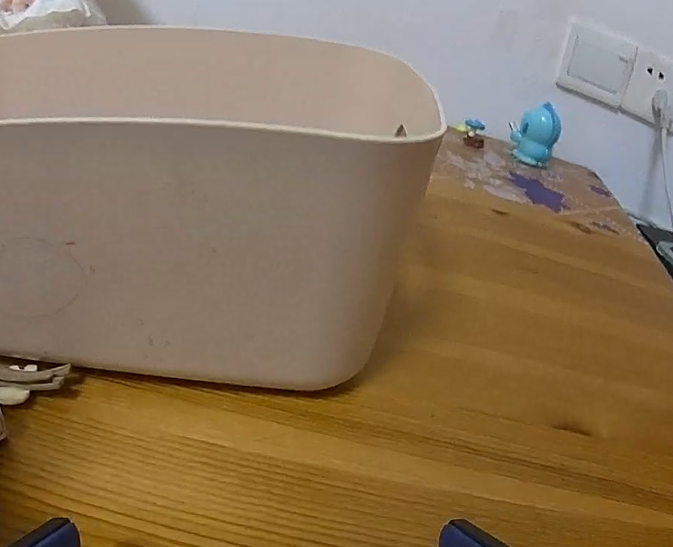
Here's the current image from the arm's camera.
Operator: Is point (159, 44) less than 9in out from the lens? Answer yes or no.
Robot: no
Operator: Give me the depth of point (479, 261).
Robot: 14.6in
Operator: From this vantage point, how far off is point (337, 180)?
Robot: 6.6in
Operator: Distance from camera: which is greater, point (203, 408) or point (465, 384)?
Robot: point (465, 384)
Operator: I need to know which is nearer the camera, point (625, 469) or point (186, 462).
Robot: point (186, 462)
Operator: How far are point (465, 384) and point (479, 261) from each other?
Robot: 5.1in
